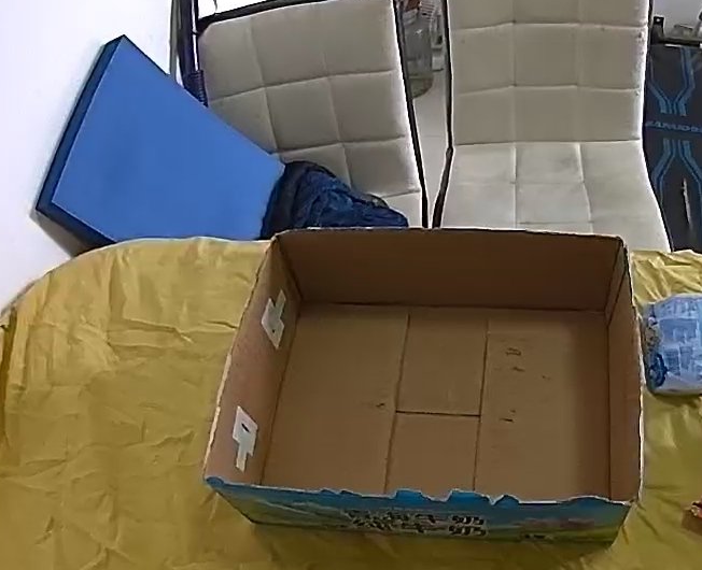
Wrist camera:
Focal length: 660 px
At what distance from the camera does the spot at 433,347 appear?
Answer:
approx. 636 millimeters
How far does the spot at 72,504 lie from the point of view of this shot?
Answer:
approx. 615 millimeters
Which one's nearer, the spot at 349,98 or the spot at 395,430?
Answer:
the spot at 395,430
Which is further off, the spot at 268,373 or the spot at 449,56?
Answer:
the spot at 449,56
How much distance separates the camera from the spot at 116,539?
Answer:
approx. 578 millimeters
